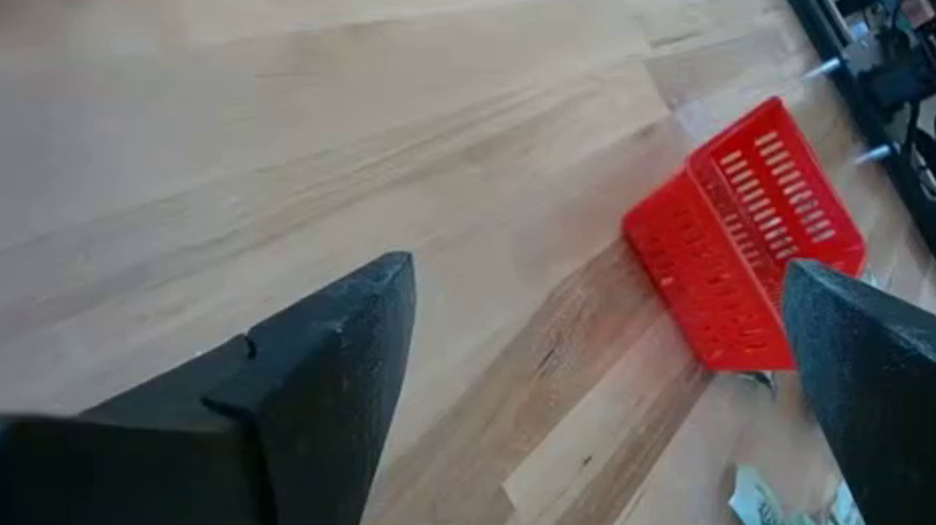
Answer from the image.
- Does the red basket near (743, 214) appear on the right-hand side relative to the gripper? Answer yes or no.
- Yes.
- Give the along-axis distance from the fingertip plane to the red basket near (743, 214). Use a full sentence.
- The gripper's remaining advance to be level with the red basket near (743, 214) is 0.289 meters.
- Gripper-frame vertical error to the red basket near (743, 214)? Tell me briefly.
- It's 0.108 meters down in the gripper's frame.
